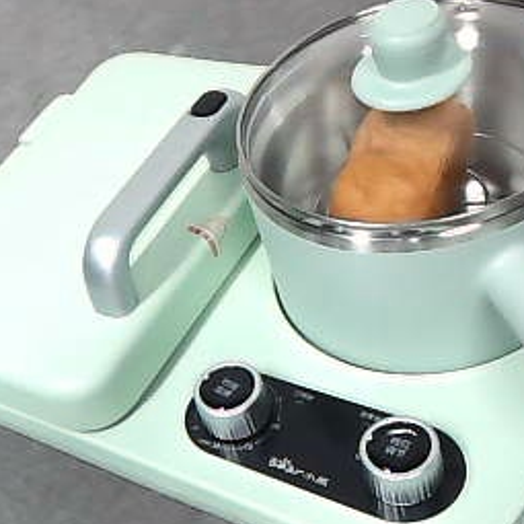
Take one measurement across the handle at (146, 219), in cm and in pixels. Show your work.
Real size ≈ 13.2 cm
Endpoints: (91, 299), (236, 92)
Size in pixels = √((236 − 91)² + (299 − 92)²) = 253 px
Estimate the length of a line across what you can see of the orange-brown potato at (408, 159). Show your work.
Real size ≈ 4.9 cm
Endpoints: (353, 150), (464, 170)
Size in pixels = √((464 − 353)² + (170 − 150)²) = 113 px
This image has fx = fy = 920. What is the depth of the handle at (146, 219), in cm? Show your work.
Depth = focal length × real size ÷ size in pixels = 920 × 13.2 ÷ 253 = 48.0 cm
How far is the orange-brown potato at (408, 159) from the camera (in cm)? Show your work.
Depth = focal length × real size ÷ size in pixels = 920 × 4.9 ÷ 113 = 39.9 cm
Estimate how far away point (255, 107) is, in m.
0.421
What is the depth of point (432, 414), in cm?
40.9
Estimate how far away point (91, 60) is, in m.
0.770
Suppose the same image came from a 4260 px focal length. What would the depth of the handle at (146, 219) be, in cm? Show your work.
Depth = focal length × real size ÷ size in pixels = 4260 × 13.2 ÷ 253 = 222.3 cm
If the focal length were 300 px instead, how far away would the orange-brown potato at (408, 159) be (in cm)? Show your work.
Depth = focal length × real size ÷ size in pixels = 300 × 4.9 ÷ 113 = 13.0 cm
